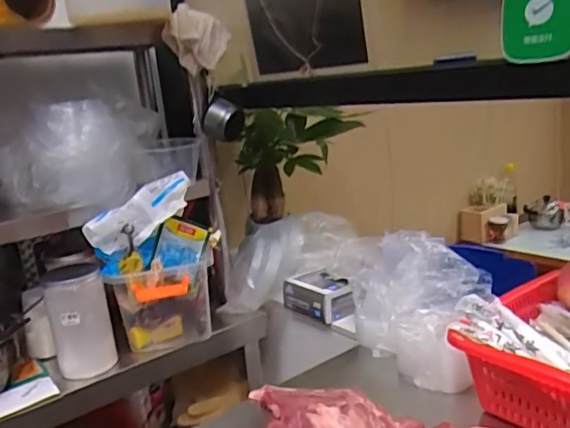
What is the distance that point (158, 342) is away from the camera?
3.630 feet

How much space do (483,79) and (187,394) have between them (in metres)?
1.036

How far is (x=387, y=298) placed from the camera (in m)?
0.962

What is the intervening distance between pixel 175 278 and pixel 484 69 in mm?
656

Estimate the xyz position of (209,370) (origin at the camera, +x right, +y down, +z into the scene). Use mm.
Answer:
(-184, 380, 1365)

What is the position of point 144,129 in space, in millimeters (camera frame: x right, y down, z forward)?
(-317, -191, 1268)

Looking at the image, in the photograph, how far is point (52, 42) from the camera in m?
1.028

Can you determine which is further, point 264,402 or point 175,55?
point 175,55

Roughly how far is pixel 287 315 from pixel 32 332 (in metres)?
0.499

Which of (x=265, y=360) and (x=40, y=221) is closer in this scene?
(x=40, y=221)

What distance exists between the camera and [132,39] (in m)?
1.081

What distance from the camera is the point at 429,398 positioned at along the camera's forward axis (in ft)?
2.698

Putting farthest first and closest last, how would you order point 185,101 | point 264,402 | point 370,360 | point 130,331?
point 185,101 → point 130,331 → point 370,360 → point 264,402

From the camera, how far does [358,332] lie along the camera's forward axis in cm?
99.6

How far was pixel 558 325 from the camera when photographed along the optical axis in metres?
0.771

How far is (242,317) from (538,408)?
67.5cm

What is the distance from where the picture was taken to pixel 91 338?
1018 mm

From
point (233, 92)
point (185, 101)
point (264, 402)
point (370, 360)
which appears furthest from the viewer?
point (185, 101)

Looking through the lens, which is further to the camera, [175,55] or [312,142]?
[312,142]

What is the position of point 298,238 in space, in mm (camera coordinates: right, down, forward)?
(30, 53, 1202)

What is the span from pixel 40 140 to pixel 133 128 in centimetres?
28.4

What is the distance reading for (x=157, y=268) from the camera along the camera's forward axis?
104.9cm

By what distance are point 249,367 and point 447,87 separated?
77.8 centimetres
